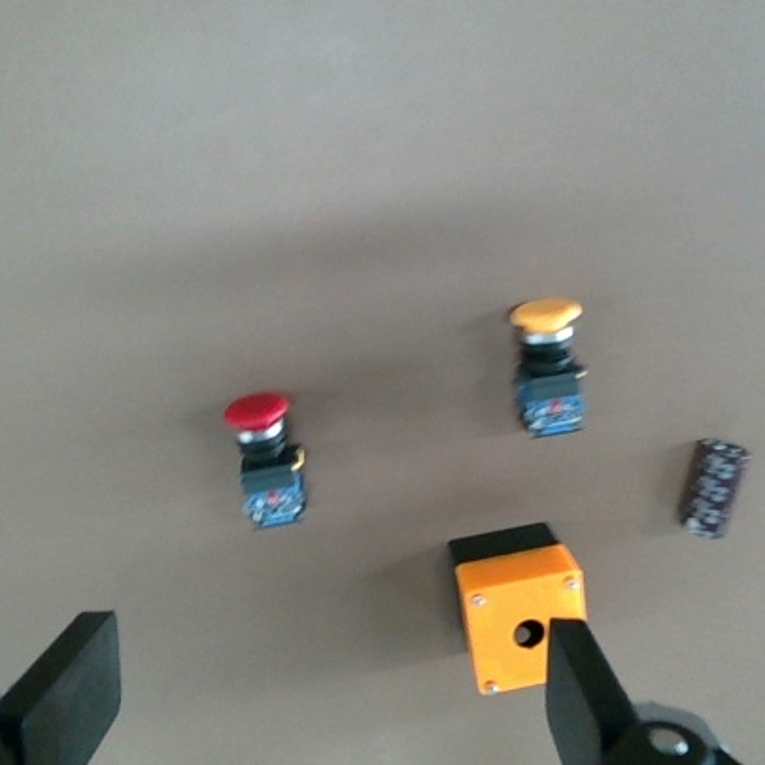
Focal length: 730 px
The left/right displacement of the red-capped button relative to the tool tip is 66 mm left.
The red-capped button is at a depth of 438 mm.
